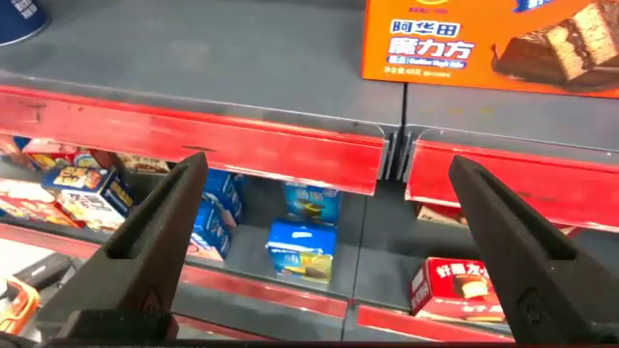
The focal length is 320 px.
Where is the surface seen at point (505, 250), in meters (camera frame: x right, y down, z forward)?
(0.056, 0.022, 0.089)

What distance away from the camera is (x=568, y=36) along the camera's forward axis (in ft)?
0.57

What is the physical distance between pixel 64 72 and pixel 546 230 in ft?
1.01

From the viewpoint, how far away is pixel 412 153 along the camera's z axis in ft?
0.64

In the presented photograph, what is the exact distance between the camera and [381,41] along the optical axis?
19.5 centimetres

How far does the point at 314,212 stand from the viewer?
0.57m

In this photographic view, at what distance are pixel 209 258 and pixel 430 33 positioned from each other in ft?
1.67

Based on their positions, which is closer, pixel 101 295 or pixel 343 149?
pixel 101 295

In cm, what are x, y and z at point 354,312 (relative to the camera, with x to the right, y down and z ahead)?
(7.8, 23.6, 53.3)

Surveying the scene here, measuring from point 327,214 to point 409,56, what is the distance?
395 millimetres

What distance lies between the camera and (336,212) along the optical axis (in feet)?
1.82

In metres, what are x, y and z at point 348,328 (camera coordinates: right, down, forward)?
(0.070, 0.266, 0.543)

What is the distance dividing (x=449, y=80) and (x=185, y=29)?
0.22m

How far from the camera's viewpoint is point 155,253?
0.262 feet

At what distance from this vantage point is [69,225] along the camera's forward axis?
2.076 ft

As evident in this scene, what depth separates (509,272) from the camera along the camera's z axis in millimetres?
87

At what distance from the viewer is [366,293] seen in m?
0.53

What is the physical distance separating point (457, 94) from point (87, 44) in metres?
0.30

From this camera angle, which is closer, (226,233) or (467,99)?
(467,99)

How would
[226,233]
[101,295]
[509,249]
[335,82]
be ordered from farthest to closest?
[226,233] > [335,82] > [509,249] > [101,295]

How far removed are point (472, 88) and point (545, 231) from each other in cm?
15.2

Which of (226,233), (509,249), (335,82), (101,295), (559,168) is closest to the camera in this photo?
(101,295)
